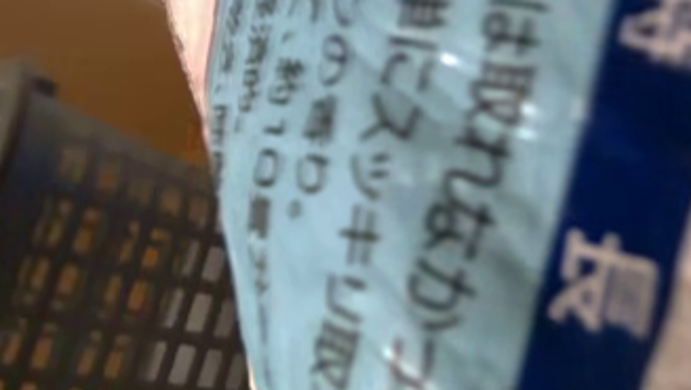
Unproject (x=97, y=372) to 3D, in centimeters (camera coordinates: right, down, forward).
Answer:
(-15.4, 11.0, 44.3)

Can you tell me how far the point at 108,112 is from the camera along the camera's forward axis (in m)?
0.87

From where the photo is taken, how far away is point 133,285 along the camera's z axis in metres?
0.45

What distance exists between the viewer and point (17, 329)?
1.345ft

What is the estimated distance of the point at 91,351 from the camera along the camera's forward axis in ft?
1.44

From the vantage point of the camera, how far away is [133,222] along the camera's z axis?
44.5 cm

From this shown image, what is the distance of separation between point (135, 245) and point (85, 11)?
48.3 centimetres

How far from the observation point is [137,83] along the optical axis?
0.87 metres

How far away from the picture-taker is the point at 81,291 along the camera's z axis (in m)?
0.43

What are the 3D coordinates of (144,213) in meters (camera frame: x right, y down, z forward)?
(-0.129, 0.012, 0.450)

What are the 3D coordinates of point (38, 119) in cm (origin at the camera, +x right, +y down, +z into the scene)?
(-17.7, -4.4, 40.4)

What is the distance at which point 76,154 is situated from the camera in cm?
41.8

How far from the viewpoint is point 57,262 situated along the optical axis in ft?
1.37
